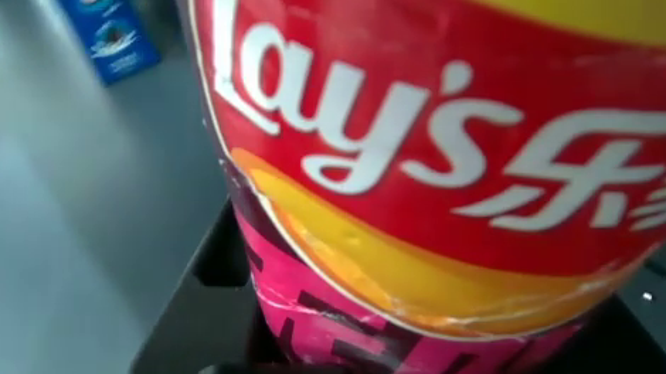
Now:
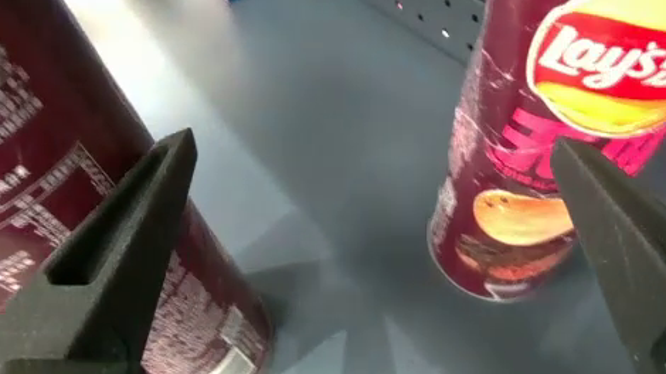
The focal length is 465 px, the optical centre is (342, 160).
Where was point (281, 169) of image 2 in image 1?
[144, 292]
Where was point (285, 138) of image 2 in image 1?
[153, 250]
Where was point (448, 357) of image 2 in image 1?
out of view
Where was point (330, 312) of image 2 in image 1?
out of view
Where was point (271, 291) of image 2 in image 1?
out of view
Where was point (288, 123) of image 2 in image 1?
[159, 232]
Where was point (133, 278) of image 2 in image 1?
on the gripper
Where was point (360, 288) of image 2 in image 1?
out of view
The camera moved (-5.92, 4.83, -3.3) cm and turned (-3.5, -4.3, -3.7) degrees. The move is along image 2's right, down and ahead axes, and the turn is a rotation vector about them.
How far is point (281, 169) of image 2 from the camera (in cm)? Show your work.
Same point in image 1: (144, 292)
Lens distortion: small
With the camera's turn undone = (144, 292) rotated by (3.5, 4.3, 3.7) degrees = (180, 247)
Shift in x = 180 - 281 = -101 px
Pixels from centre = 180 - 342 = -162 px
Depth = (focal length * move right - pixels from centre * move ahead) / shift = (465 * (-5.92) - (-162) * (-3.3)) / (-101) = (-2752.8 - 534.6) / (-101) = -3287.4 / (-101) = 32.5 cm
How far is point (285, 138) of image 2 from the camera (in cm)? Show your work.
Same point in image 1: (153, 250)
Lens distortion: small
With the camera's turn undone = (153, 250) rotated by (3.5, 4.3, 3.7) degrees = (190, 208)
Shift in x = 190 - 285 = -95 px
Pixels from centre = 190 - 342 = -152 px
Depth = (focal length * move right - pixels from centre * move ahead) / shift = (465 * (-5.92) - (-152) * (-3.3)) / (-95) = (-2752.8 - 501.6) / (-95) = -3254.4 / (-95) = 34.3 cm
